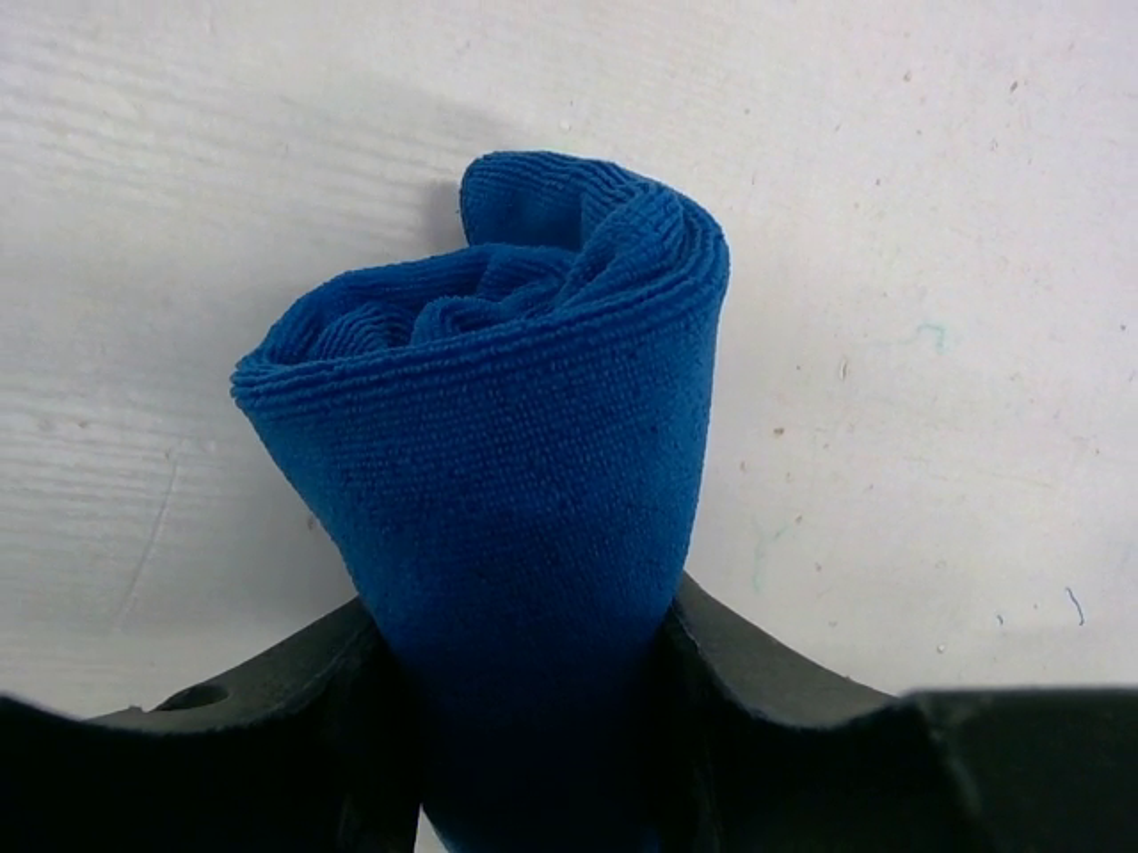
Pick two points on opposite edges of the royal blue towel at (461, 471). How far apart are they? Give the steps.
Physical size ≈ 11.2 cm
Opposite edges: (423, 764), (503, 153)
Size in the image = √((503 - 423)² + (764 - 153)²) = 616 px
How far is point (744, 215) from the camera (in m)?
0.193
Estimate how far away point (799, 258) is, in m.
0.202
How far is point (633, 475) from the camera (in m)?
0.086
